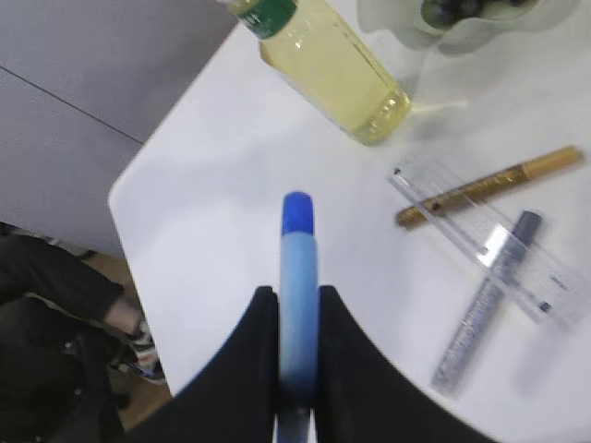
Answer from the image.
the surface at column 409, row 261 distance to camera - 347 millimetres
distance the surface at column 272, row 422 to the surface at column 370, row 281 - 280 millimetres
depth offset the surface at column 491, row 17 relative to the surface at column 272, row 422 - 295 millimetres
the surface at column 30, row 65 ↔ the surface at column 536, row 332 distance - 1025 millimetres
